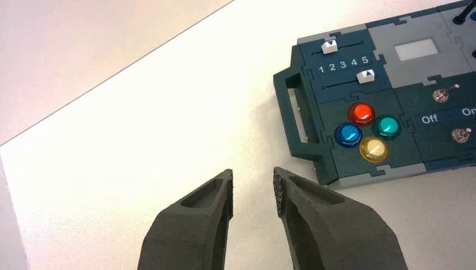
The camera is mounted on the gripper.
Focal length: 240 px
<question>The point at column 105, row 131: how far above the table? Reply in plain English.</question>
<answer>Relative to the table, the height of the point at column 105, row 131 is 0.0 cm.</answer>
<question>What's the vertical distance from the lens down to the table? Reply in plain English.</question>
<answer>The camera is 39.4 cm above the table.</answer>
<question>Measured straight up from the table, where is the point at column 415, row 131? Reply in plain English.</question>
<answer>The point at column 415, row 131 is 8.6 cm above the table.</answer>
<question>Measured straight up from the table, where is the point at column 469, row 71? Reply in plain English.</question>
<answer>Relative to the table, the height of the point at column 469, row 71 is 8.6 cm.</answer>
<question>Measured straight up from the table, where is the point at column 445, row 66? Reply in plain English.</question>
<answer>Relative to the table, the height of the point at column 445, row 66 is 8.6 cm.</answer>
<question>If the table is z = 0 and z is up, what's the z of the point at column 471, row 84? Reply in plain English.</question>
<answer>Measured up from the table, the point at column 471, row 84 is at 8.6 cm.</answer>
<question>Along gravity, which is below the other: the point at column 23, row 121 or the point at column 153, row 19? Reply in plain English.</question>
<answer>The one that's lower is the point at column 23, row 121.</answer>
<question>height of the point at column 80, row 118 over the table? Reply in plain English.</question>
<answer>Measured up from the table, the point at column 80, row 118 is at 0.0 cm.</answer>
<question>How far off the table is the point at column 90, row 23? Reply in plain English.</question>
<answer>Measured up from the table, the point at column 90, row 23 is at 11.5 cm.</answer>
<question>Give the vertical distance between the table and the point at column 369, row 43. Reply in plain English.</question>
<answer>The point at column 369, row 43 is 8.6 cm above the table.</answer>
